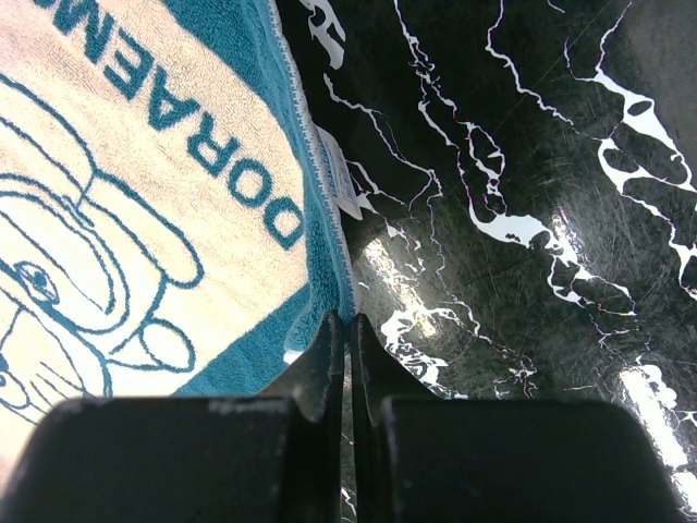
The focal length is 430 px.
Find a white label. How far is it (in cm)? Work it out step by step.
Location: (334, 162)
Opposite edges: (325, 131), (350, 214)
Size in pixels = sqrt((350 - 325)^2 + (214 - 131)^2) = 87 px
Physical size: about 4.0 cm
Distance = focal length * physical size / size in pixels = 430 * 4.0 / 87 = 19.8 cm
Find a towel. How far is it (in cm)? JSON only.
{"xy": [175, 255], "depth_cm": 25.4}
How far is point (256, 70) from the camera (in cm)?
19.3
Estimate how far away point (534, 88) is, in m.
0.164
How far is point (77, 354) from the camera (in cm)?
33.4
